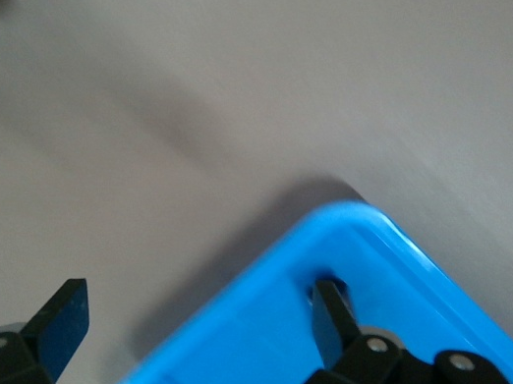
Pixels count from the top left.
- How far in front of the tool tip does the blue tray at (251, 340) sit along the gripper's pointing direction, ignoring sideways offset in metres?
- Approximately 0.125 meters
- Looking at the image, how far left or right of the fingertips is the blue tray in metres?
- 0.031 meters to the right
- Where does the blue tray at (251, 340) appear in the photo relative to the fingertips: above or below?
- Below
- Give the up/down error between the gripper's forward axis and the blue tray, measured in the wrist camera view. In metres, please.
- 0.092 meters down
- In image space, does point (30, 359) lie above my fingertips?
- No
